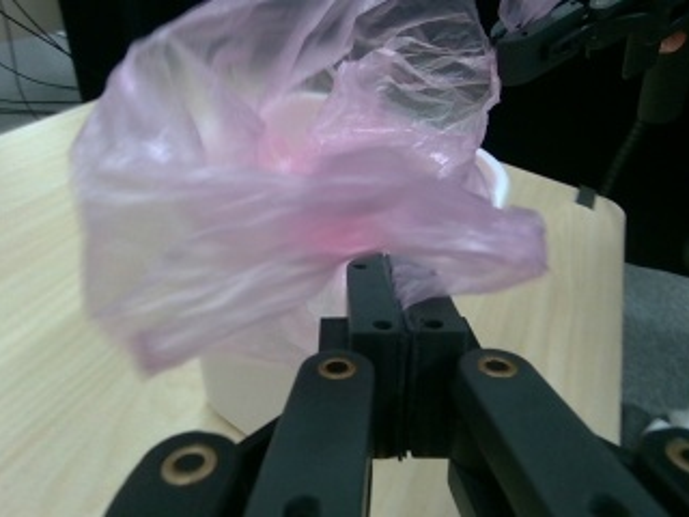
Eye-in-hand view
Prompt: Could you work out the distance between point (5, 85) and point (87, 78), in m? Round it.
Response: Approximately 0.66 m

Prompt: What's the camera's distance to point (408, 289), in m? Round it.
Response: Approximately 0.10 m

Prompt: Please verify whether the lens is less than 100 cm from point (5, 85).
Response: No

